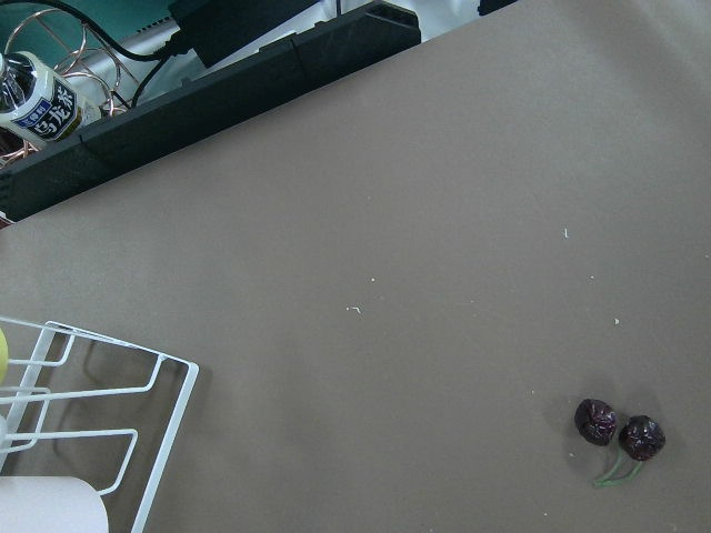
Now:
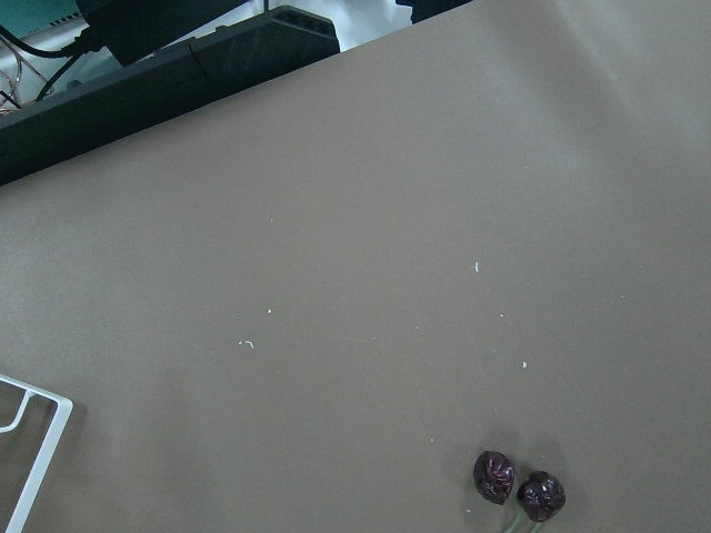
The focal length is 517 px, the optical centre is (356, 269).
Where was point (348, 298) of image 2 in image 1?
[445, 265]
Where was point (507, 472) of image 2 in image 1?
[609, 416]
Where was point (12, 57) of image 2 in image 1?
[110, 60]
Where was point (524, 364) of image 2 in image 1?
[617, 321]
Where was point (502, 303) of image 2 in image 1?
[592, 266]
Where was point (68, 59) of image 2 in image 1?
[158, 62]
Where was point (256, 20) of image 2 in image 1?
[352, 15]
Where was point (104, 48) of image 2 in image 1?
[191, 50]
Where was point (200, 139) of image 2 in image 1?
[297, 127]
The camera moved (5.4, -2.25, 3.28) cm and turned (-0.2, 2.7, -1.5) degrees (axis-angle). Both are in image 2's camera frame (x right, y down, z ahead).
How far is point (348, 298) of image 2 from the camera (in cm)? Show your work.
In image 1: (445, 265)
Lens distortion: small
Without the rotation = (445, 265) rotated by (0.2, -2.7, 1.5) degrees = (420, 265)
Shift in x = 420 - 348 = 72 px
Pixels from centre = 420 - 356 = 64 px
Depth = (focal length * move right - pixels from centre * move ahead) / shift = (517 * 5.4 - 64 * 3.28) / 72 = (2791.8 - 209.92) / 72 = 2581.88 / 72 = 35.9 cm
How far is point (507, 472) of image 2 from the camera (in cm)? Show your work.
In image 1: (609, 416)
Lens distortion: small
Without the rotation = (609, 416) rotated by (0.2, -2.7, 1.5) degrees = (575, 417)
Shift in x = 575 - 507 = 68 px
Pixels from centre = 575 - 356 = 219 px
Depth = (focal length * move right - pixels from centre * move ahead) / shift = (517 * 5.4 - 219 * 3.28) / 68 = (2791.8 - 718.32) / 68 = 2073.48 / 68 = 30.5 cm
